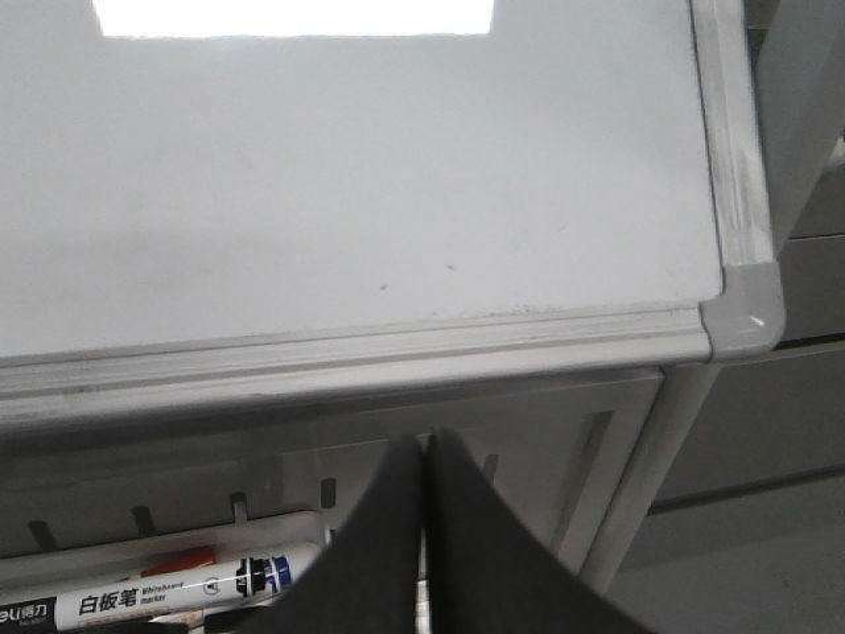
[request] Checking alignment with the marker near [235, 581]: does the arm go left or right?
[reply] left
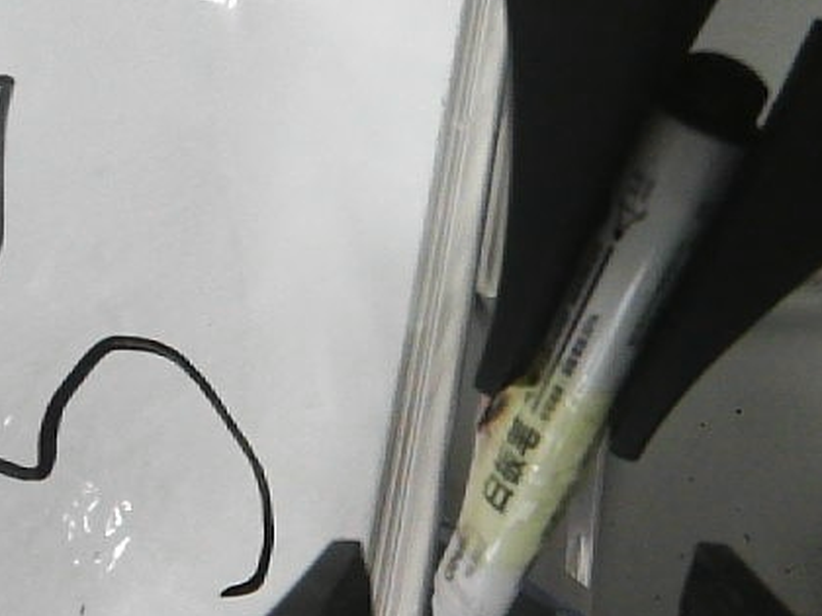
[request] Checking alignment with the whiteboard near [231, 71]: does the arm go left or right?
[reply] left
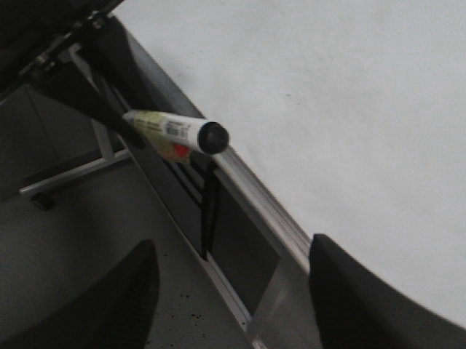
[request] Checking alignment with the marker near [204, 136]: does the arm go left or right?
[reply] left
